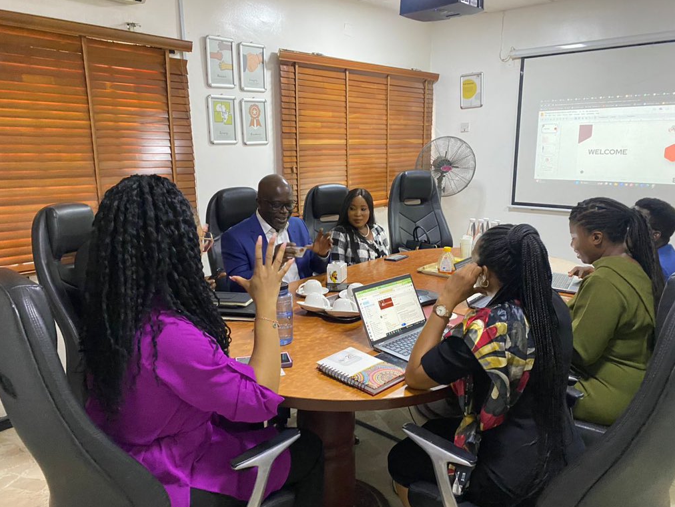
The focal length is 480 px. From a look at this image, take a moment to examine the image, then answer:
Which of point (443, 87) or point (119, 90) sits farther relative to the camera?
point (443, 87)

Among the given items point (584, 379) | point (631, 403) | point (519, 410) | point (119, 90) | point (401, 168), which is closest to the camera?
point (631, 403)

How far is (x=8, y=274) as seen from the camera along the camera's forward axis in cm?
91

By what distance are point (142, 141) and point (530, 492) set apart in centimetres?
270

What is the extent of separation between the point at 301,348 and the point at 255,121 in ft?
7.65

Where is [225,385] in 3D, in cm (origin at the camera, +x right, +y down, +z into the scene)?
(-23, 27, 101)

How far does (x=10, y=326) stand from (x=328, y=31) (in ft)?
11.7

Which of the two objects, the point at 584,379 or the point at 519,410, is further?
the point at 584,379

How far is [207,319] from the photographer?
1127 mm

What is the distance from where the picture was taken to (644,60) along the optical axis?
3.61 metres

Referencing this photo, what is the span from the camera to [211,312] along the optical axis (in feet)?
3.73

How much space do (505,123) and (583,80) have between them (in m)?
0.70

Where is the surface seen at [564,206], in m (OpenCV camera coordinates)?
(1.96, -0.41, 4.15)

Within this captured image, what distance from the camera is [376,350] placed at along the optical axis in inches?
60.1

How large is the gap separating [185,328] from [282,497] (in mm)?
512

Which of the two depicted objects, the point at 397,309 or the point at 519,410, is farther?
the point at 397,309

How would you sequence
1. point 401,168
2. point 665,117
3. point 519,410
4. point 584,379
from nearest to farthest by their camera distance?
point 519,410 < point 584,379 < point 665,117 < point 401,168

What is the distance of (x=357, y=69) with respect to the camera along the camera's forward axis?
4044 millimetres

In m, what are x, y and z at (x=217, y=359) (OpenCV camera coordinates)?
(-0.25, 0.22, 1.00)

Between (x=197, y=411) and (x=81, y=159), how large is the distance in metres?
2.12

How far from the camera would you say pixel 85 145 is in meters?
2.67

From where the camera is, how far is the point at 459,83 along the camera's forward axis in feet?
15.1

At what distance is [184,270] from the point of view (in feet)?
3.51
